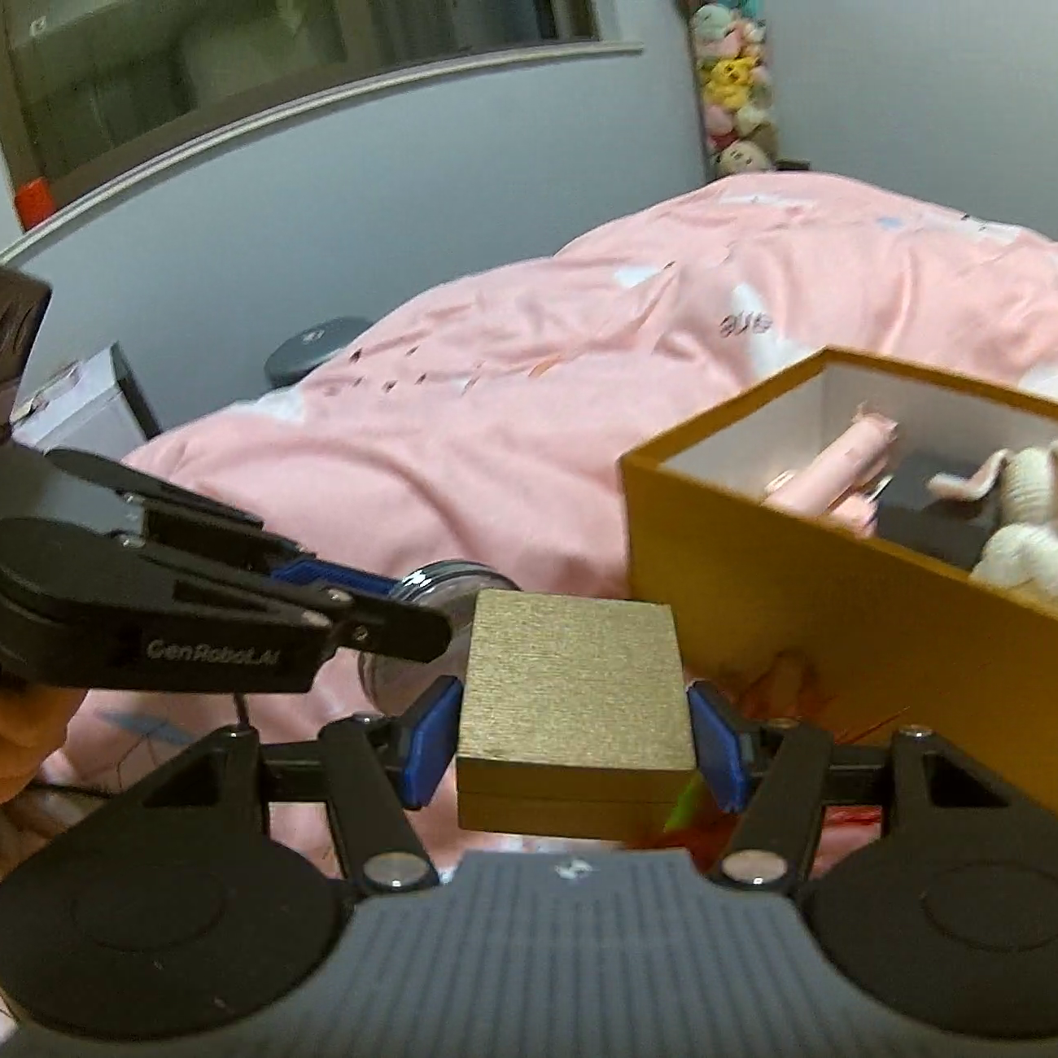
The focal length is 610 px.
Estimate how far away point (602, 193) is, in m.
1.676
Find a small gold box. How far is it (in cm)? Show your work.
Position in the image: (574, 683)
Edges: (461, 708), (691, 728)
Apparent span = √((691 − 461)² + (728 − 708)²) = 231 px
True span ≈ 4.6 cm
Depth = focal length × true span / apparent span = 610 × 4.6 / 231 = 12.1 cm
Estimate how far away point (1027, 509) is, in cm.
27.2
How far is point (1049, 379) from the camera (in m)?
0.397
